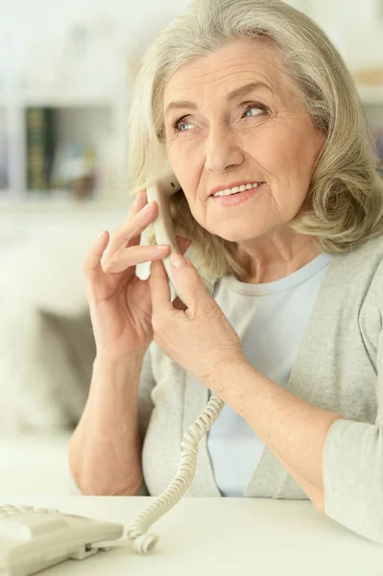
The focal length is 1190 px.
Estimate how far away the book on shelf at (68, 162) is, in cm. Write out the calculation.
Edges: (47, 107), (47, 190)
Real span ≈ 27.7 cm
Span in pixels = 190 − 107 = 83 px
Depth = focal length × real span / span in pixels = 1190 × 27.7 / 83 = 397.1 cm
